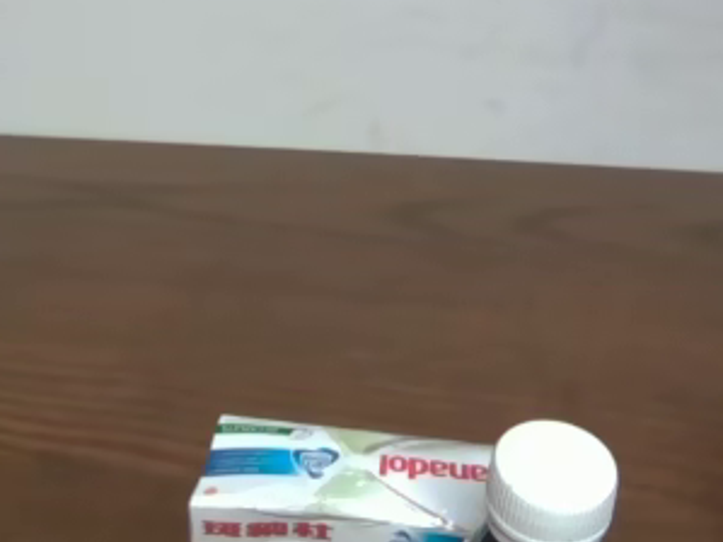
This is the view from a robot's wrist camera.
excess range of pixel <30, 262> relative to pixel <434, 354> = 2.9 inches.
farther object (pixel <569, 444> | pixel <392, 383>) = Pixel <392, 383>.
depth at pixel <56, 473> = 12.9 inches.
measured depth of pixel <443, 310> = 17.2 inches.
pixel <124, 32> z distance from camera = 23.7 inches.
